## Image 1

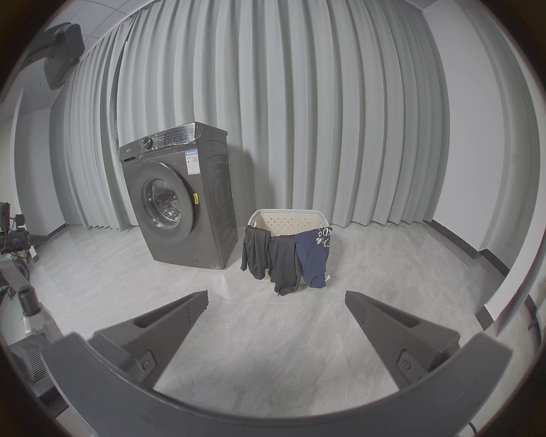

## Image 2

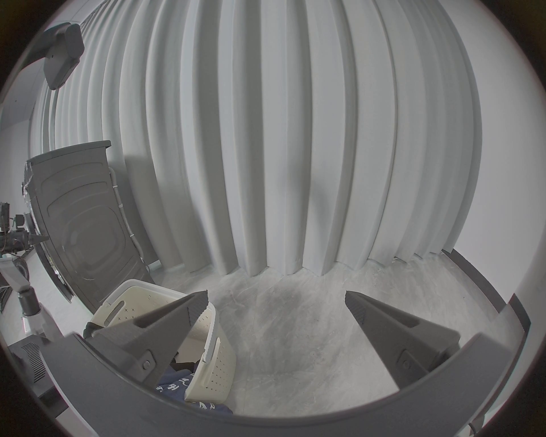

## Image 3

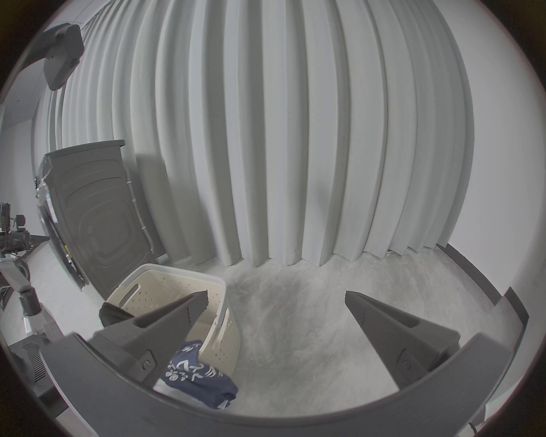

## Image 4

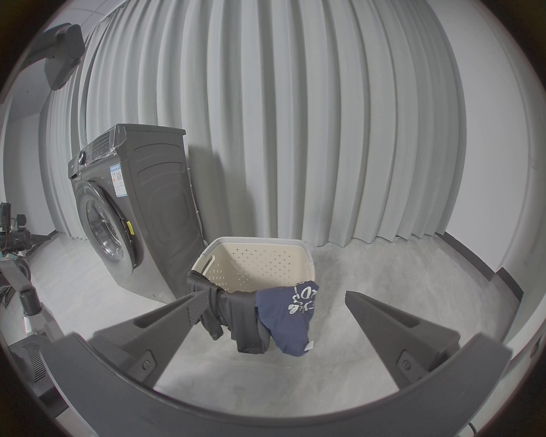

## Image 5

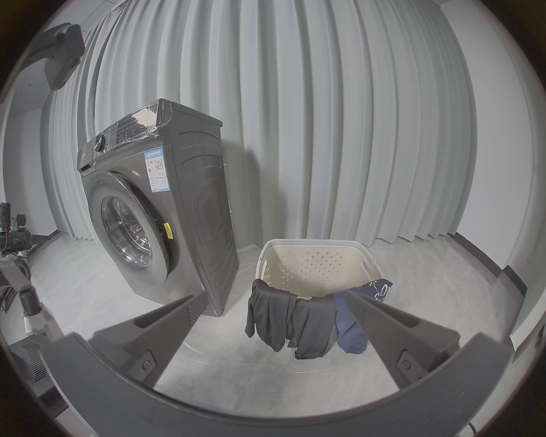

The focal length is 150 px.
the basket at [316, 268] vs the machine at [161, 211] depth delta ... 10in
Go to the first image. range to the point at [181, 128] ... 21in
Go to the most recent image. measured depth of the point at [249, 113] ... 28in
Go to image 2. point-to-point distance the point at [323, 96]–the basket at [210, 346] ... 33in
